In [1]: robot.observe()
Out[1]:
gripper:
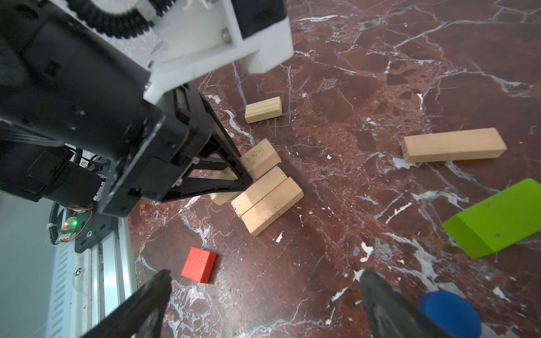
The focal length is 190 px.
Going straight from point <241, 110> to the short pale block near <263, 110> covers 60 millimeters.
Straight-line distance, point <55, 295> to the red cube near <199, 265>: 253 millimeters.
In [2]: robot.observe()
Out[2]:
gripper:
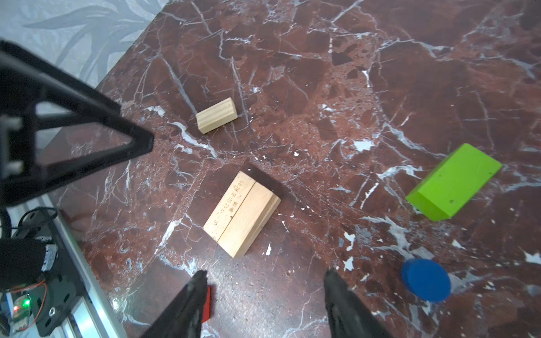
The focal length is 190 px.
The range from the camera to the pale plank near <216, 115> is 286 millimeters.
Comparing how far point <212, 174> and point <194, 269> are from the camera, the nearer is point <194, 269>.
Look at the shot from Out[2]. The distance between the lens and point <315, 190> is 223 millimeters.
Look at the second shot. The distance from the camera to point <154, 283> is 243 millimeters.
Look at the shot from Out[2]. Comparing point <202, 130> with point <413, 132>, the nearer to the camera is point <413, 132>.
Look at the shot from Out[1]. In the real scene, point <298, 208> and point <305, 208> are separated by 9 millimeters, point to point.
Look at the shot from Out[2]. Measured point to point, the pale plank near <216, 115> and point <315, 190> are 178 millimeters apart.
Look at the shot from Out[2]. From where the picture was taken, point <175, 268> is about 241 millimeters away.
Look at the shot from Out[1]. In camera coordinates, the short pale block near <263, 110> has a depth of 311 millimeters.
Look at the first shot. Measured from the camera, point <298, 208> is 226 millimeters away.
